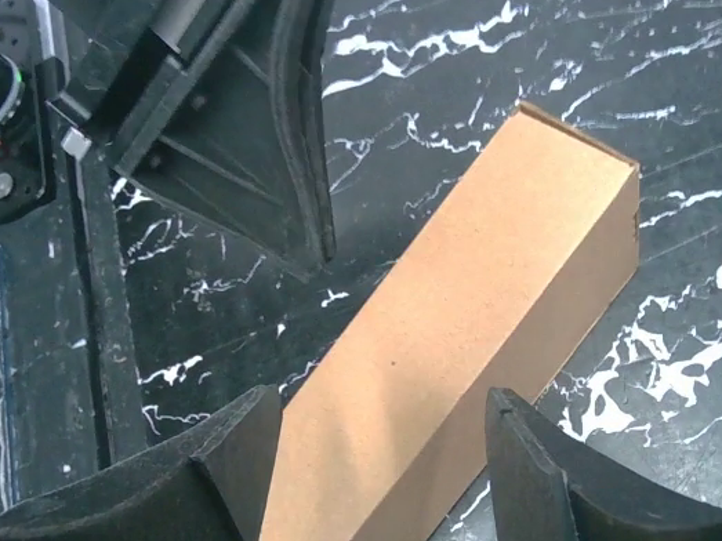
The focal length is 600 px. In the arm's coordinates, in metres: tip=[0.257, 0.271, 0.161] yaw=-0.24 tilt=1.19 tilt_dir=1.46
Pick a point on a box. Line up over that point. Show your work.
Box: pixel (492, 298)
Spot straight below the gripper: (431, 427)
Offset right in the image ≈ 0.023 m
Offset up in the image ≈ 0.042 m
Image right, in the arm's axes = (cos(yaw), sin(yaw)) = (cos(-0.24), sin(-0.24)) = (0.971, -0.238)
Image up, in the arm's axes = (-sin(yaw), cos(yaw)) = (0.238, 0.971)
Move = offset right × image right + offset up × image up = 0.023 × (0.971, -0.238) + 0.042 × (0.238, 0.971) = (0.032, 0.035) m
Goal = tip + move = (0.257, 0.271) + (0.032, 0.035) = (0.289, 0.306) m
Distance to move = √(0.032² + 0.035²) = 0.047 m
Lined up to begin with (within 0.02 m)? 0.047 ≥ 0.02, so no
